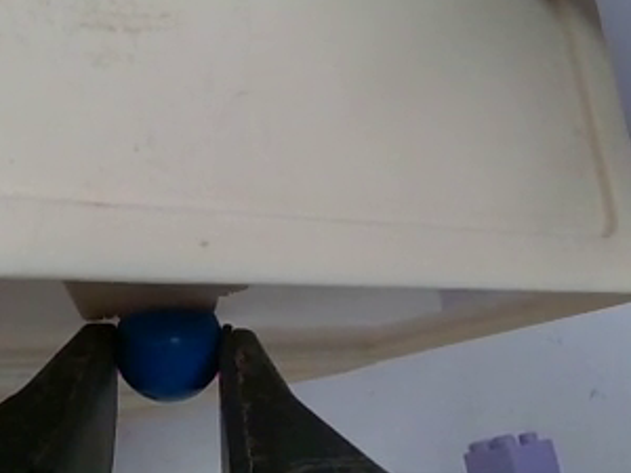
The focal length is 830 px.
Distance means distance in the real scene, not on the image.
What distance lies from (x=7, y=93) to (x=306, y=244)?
4.4 centimetres

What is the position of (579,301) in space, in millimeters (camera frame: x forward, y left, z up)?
(156, -47, -12)

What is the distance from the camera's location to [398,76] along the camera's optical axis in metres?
0.136

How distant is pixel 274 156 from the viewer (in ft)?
0.382

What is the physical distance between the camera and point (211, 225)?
0.107m

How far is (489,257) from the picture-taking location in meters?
0.134

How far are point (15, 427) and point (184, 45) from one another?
0.056 metres

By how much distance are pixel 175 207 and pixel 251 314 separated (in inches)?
2.39

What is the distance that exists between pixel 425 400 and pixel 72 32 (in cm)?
36.1

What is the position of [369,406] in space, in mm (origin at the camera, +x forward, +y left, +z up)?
(414, -25, -84)

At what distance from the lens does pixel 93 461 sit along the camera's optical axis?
0.385 feet

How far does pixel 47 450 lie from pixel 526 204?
0.090 meters

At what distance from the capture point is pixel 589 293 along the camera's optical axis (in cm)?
14.7

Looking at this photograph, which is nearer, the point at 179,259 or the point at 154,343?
the point at 179,259

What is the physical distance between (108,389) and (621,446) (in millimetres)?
448

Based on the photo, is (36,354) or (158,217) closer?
(158,217)

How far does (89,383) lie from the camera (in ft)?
0.377

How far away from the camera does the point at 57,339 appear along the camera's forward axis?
17.2 cm

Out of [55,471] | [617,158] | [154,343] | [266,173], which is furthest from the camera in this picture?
[617,158]

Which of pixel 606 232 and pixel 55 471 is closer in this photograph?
pixel 55 471

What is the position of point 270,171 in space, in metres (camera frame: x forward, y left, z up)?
(0.115, 0.007, 0.009)

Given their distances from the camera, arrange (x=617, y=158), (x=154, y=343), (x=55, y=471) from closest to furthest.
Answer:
(x=55, y=471)
(x=154, y=343)
(x=617, y=158)

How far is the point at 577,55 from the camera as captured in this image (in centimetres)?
16.4
